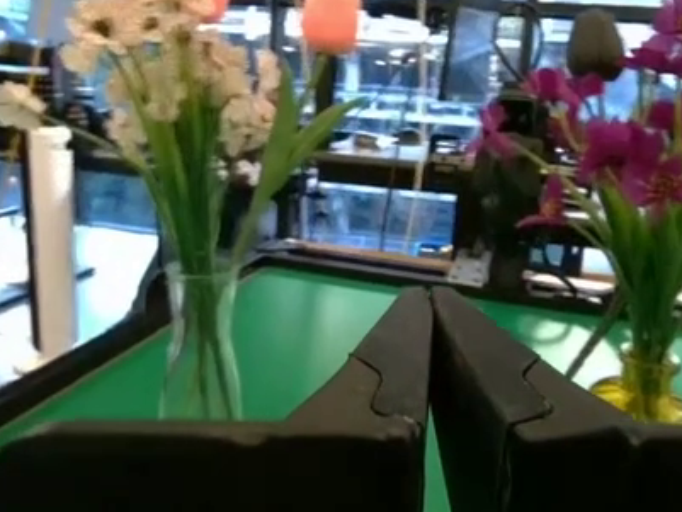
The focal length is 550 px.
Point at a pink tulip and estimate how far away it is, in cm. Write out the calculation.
Pixel: (330, 12)
Endpoints: (304, 3), (359, 8)
Apparent size = √((359 - 304)² + (8 - 3)²) = 55 px
True size ≈ 3.0 cm
Depth = focal length × true size / apparent size = 550 × 3.0 / 55 = 30.0 cm
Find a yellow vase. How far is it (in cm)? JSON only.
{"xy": [636, 390], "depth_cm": 30.9}
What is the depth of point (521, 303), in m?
0.76
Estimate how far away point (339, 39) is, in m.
0.31
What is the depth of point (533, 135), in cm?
61.2
